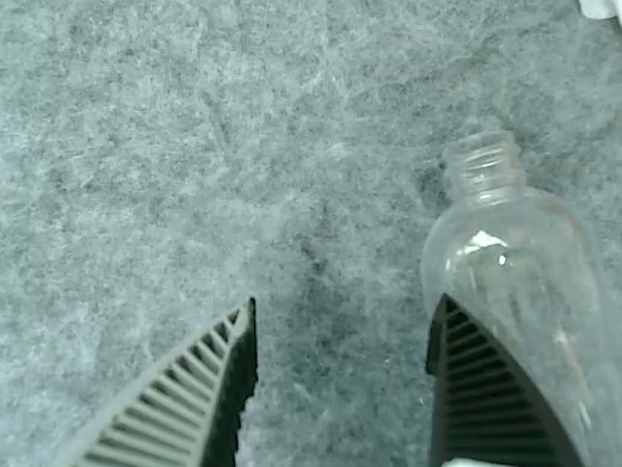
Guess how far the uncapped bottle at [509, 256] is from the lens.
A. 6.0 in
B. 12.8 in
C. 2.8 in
A
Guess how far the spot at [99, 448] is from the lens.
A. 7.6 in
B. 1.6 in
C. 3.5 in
C
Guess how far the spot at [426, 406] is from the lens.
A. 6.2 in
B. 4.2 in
A
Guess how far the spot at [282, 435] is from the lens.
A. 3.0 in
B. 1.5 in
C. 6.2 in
C
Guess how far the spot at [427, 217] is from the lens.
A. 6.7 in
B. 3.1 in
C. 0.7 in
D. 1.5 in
A
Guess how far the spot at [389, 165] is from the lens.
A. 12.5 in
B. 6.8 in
B
